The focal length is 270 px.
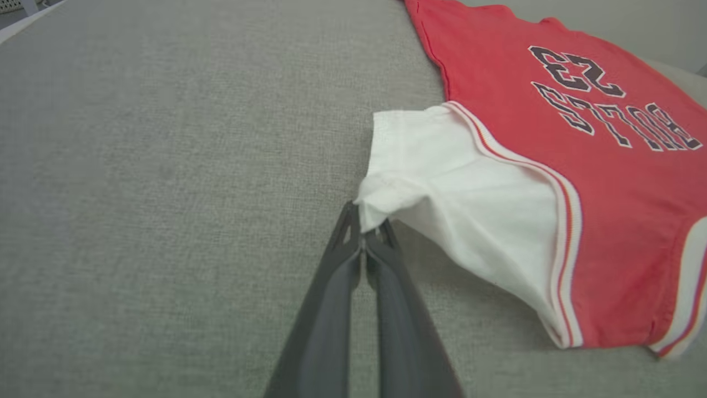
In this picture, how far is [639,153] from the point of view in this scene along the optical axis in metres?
0.20

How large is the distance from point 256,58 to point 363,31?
10.5 centimetres

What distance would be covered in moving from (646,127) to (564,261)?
19.4 cm

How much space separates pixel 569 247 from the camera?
13.3 centimetres

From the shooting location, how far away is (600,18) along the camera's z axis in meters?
0.54

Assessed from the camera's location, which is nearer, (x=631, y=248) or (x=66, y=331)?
(x=66, y=331)

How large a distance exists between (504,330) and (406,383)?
0.340 ft

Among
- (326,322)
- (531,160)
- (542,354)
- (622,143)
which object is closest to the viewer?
(326,322)

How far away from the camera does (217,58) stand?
19.5 cm

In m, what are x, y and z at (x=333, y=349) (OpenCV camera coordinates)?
(-0.004, 0.032, 0.058)

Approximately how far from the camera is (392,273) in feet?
0.23

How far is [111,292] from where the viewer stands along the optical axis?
0.372ft

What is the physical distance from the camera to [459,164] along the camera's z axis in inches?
5.98

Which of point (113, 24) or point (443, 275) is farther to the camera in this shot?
point (113, 24)

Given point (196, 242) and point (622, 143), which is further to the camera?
point (622, 143)

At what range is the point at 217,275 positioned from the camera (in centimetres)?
12.3

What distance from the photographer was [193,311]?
0.12 meters

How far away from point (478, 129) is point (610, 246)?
97 mm

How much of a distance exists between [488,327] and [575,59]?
0.30m

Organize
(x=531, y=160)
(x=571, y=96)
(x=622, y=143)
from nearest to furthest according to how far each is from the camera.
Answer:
(x=531, y=160), (x=622, y=143), (x=571, y=96)

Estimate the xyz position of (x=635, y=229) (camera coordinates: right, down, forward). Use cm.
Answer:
(16.4, 1.8, 15.2)

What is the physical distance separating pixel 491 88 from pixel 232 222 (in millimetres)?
213

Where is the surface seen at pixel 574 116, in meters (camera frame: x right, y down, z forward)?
(0.176, -0.066, 0.209)
